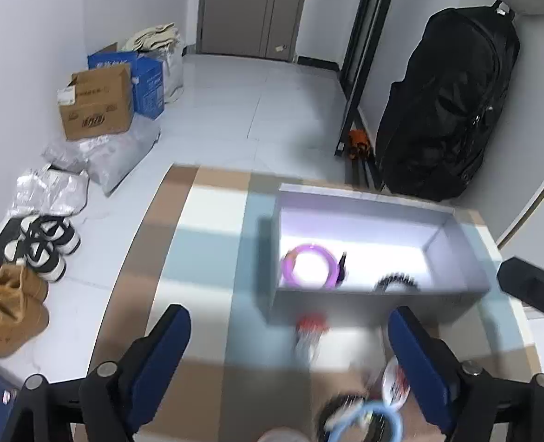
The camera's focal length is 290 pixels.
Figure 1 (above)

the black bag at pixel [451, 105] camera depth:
15.4 inches
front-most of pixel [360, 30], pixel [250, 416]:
pixel [250, 416]
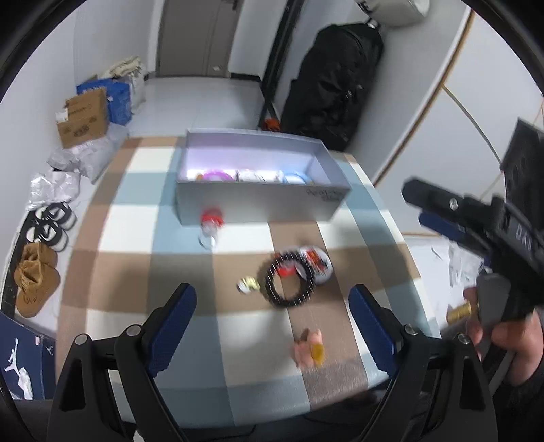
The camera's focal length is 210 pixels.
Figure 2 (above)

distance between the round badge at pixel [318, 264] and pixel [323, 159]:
5.6 inches
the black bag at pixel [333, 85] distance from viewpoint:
15.4 inches
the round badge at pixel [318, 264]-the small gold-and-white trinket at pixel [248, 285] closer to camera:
the small gold-and-white trinket
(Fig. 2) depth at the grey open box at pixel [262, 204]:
8.2 inches
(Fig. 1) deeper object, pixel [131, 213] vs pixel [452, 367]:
pixel [131, 213]
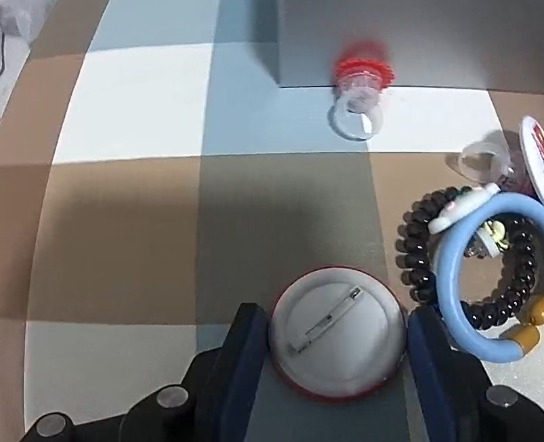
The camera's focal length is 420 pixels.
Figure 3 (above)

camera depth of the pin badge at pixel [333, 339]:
4.8 inches
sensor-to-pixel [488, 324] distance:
4.7 inches
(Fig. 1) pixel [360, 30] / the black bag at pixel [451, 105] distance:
69.3 inches
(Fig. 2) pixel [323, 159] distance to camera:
10.4 inches
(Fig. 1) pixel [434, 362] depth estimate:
2.6 inches
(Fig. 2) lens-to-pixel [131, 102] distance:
37.4 inches
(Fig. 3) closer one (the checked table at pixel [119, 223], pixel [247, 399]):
pixel [247, 399]
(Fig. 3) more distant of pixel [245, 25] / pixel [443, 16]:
pixel [245, 25]
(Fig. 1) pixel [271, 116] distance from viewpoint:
54.2 inches
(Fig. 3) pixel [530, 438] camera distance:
2.2 inches
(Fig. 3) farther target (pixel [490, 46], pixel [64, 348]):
pixel [490, 46]
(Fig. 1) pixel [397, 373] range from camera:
6.8 inches
